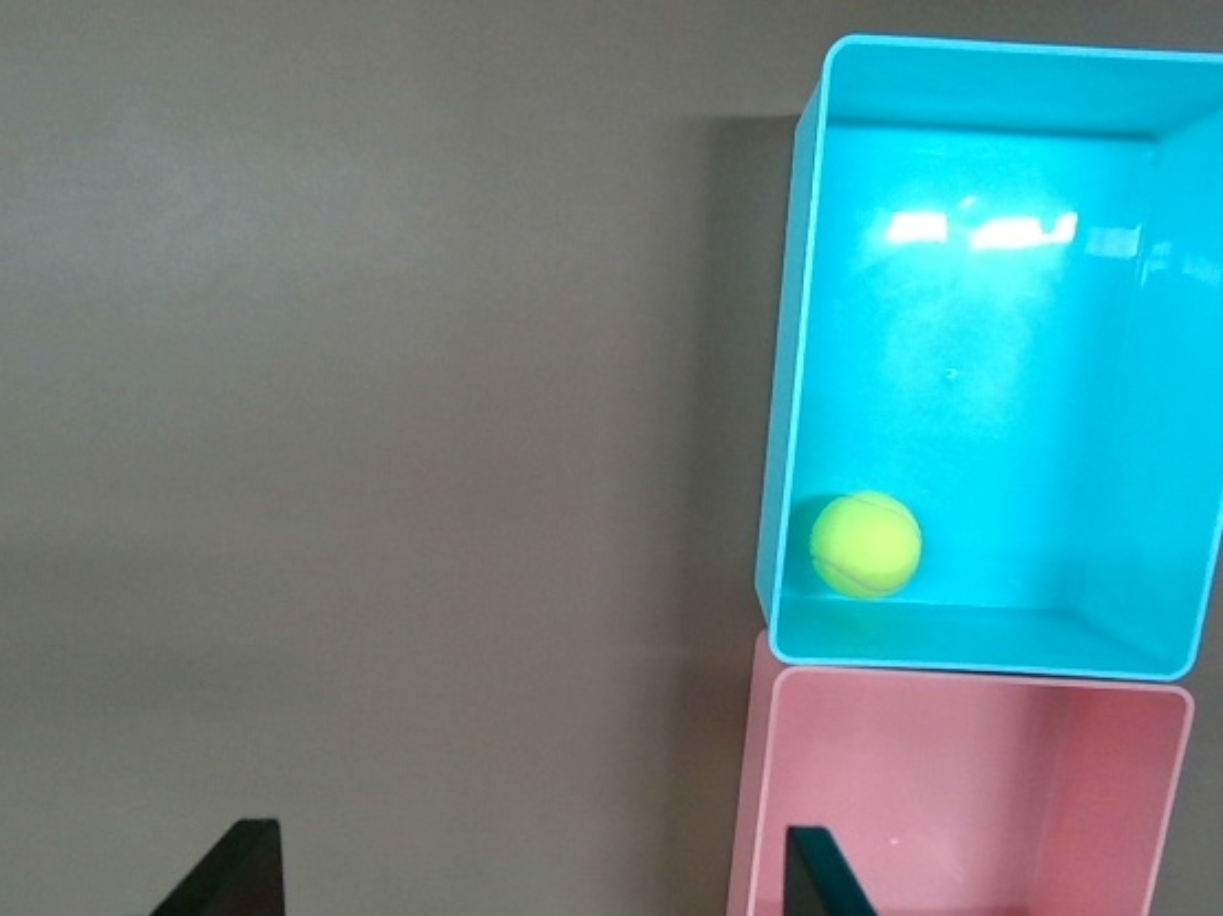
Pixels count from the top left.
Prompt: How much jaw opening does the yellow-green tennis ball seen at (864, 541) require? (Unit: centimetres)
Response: 6.4 centimetres

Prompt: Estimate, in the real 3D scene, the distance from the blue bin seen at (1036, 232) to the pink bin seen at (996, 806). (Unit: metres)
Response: 0.386 metres

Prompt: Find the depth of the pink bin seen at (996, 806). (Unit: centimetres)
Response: 59.9 centimetres

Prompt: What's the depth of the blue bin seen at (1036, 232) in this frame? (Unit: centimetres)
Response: 52.3 centimetres

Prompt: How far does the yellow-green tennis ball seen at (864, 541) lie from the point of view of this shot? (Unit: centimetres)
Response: 50.1 centimetres

